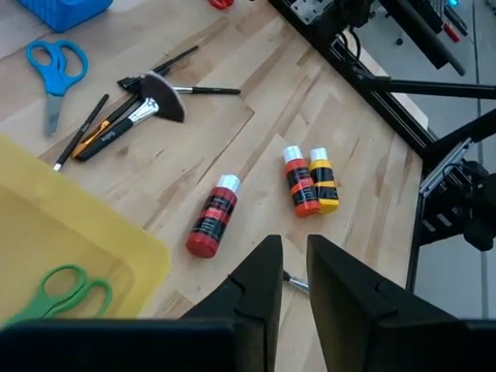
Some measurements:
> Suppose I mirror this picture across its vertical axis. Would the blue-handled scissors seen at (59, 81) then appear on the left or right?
right
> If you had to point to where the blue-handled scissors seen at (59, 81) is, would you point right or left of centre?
left
